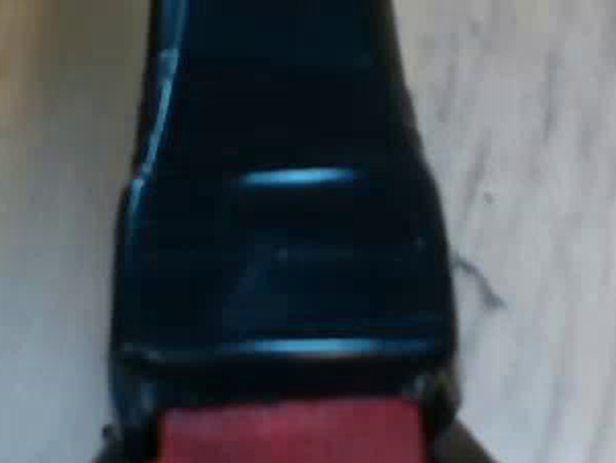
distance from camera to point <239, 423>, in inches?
3.5 inches.
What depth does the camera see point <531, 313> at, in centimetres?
23.0 centimetres.
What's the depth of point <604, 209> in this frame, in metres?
0.239 metres.
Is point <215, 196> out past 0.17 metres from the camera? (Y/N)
N.
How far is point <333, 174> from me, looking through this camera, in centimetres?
9.7 centimetres.
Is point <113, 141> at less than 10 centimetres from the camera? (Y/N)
N.
